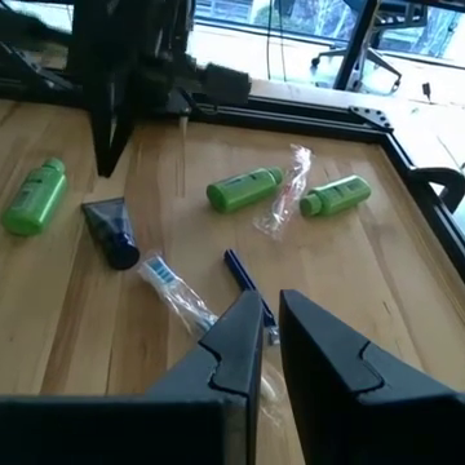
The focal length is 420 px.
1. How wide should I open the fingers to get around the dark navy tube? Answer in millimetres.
37
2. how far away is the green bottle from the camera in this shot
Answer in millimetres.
402
